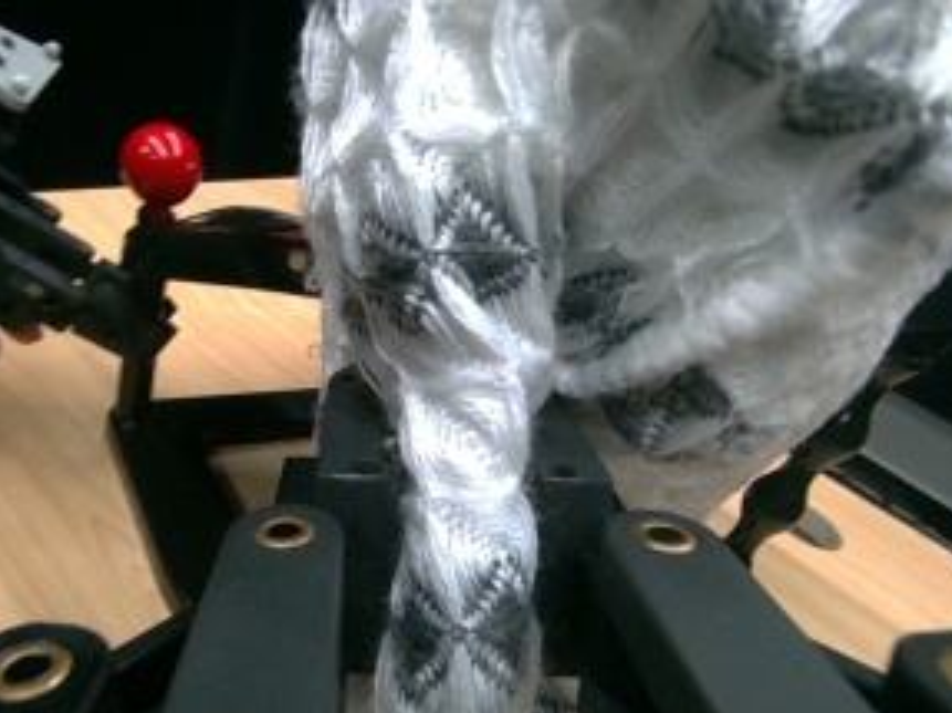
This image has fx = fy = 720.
Dragging the knit to the left in the image: toward the centre or away from the centre?

toward the centre

Which horizontal direction in the camera image points from the knit toward the red ball: left or right?

left

To focus on the knit instead of the red ball, should a photographer set the lens nearer or farther?

nearer

